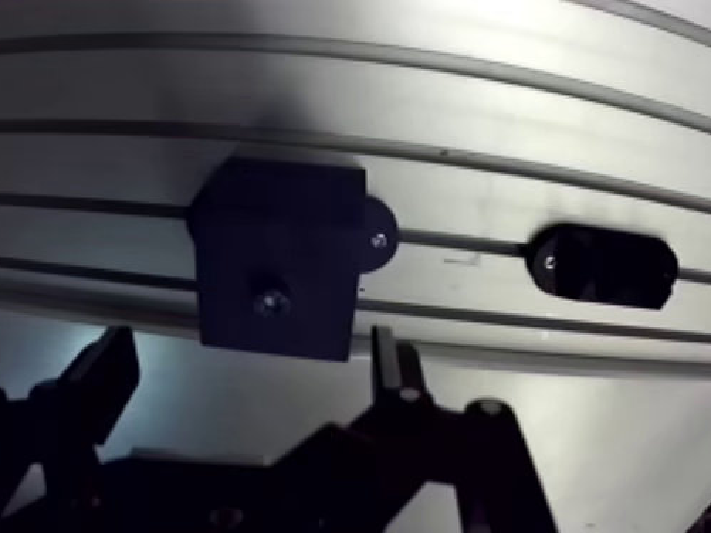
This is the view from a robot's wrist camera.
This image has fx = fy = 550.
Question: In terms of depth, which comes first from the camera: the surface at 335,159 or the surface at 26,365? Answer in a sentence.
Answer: The surface at 335,159 is closer to the camera.

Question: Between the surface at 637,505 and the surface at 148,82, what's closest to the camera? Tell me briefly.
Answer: The surface at 148,82.

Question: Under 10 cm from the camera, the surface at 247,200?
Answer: No.

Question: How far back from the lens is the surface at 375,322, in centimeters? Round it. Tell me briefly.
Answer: 34 cm.

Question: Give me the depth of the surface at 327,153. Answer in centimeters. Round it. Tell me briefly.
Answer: Roughly 28 cm from the viewpoint.

